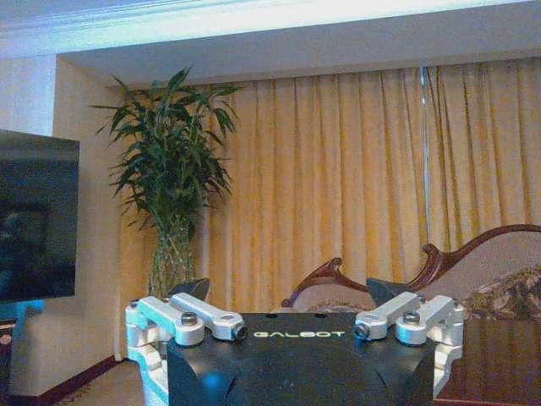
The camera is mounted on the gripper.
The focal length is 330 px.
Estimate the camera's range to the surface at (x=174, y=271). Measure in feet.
roughly 6.8 ft

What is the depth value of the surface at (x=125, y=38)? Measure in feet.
roughly 7.0 ft

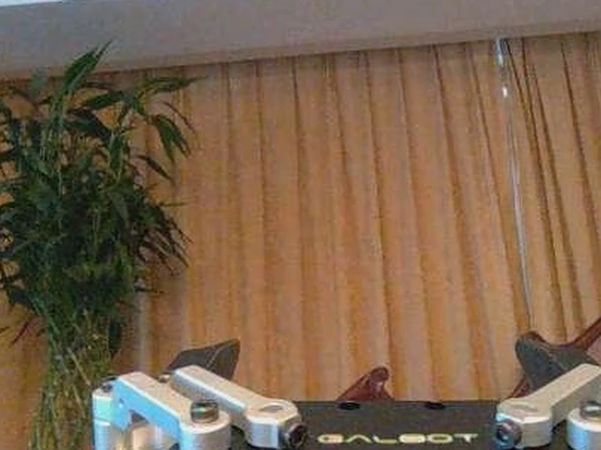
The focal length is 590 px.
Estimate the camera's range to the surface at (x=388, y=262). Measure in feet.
roughly 8.7 ft

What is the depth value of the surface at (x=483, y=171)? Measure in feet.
roughly 8.7 ft

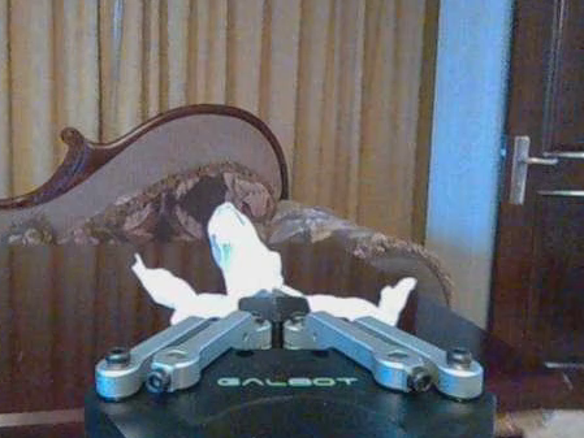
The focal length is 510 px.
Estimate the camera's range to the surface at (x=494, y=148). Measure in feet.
roughly 6.3 ft

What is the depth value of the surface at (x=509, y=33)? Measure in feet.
roughly 6.0 ft

